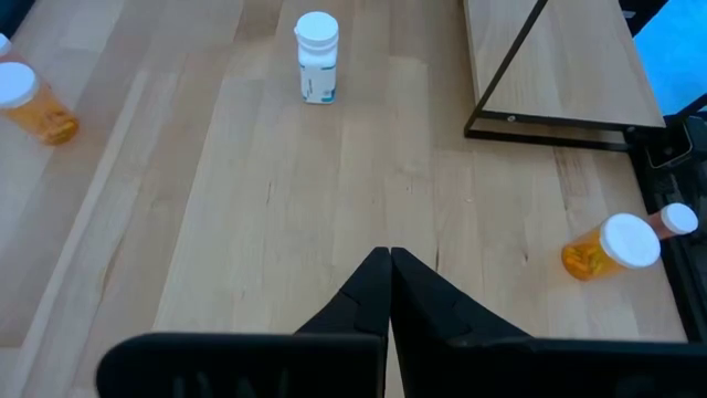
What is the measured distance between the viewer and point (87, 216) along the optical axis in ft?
1.067

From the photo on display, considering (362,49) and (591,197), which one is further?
(362,49)

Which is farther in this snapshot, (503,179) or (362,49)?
(362,49)

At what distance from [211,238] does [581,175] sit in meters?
0.390

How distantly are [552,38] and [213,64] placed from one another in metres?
0.393

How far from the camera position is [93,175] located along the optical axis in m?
0.342

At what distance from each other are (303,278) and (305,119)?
172 millimetres

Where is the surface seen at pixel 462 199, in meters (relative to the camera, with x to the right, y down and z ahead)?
(0.108, -0.003, 0.365)

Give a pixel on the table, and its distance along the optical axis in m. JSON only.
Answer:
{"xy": [276, 221], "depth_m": 0.339}

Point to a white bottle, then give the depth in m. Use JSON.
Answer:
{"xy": [317, 58], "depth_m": 0.342}

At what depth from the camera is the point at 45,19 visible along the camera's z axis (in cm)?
41.6

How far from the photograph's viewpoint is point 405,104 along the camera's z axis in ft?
1.342

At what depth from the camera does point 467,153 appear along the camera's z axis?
389 millimetres

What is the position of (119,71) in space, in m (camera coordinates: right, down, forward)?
(-0.265, -0.147, 0.395)

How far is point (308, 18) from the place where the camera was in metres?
0.335

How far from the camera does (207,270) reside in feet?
1.033

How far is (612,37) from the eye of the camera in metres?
0.418

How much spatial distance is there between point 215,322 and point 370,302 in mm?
270
